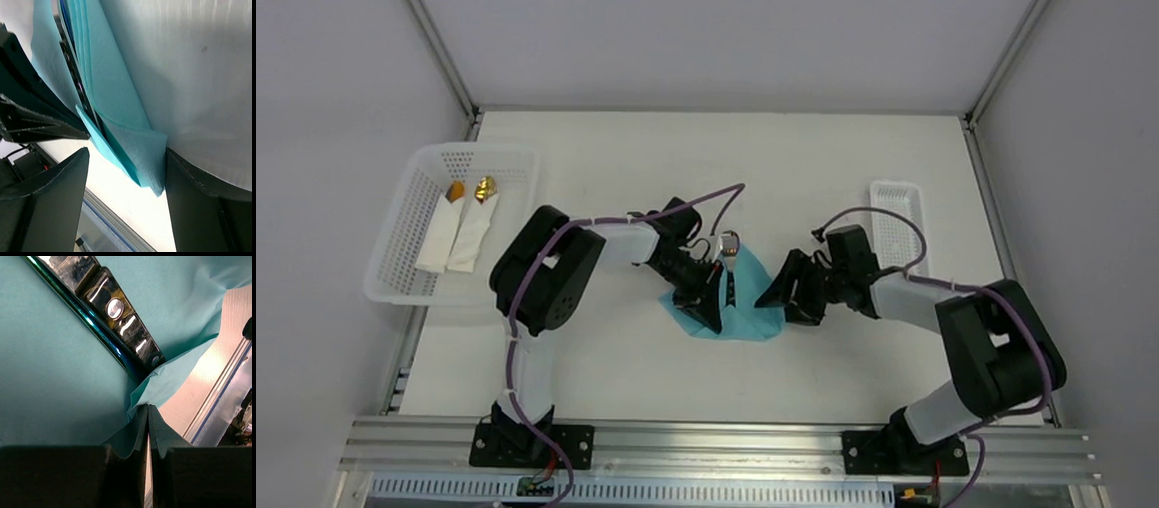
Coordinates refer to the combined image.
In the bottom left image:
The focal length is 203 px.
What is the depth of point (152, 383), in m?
0.130
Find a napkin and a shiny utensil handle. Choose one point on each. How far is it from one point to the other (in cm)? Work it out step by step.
Napkin: pixel (38, 371), depth ≈ 7.5 cm
Shiny utensil handle: pixel (109, 308), depth ≈ 6.8 cm
Difference across the image ≈ 3.4 cm
Depth difference = 7.5 - 6.8 = 0.7 cm
Straight-line distance = √(difference across the image² + depth difference²) = √(3.4² + 0.7²) = 3.5 cm
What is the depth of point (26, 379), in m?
0.072
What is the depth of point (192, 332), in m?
0.150
